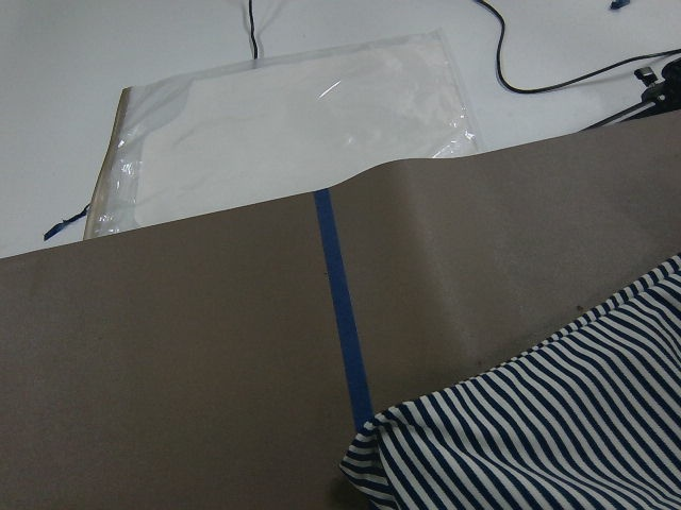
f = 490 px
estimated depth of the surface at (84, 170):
52 cm.
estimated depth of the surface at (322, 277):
29 cm.
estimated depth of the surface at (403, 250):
29 cm.
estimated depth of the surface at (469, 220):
29 cm.
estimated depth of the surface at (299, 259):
30 cm.
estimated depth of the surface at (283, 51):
57 cm.
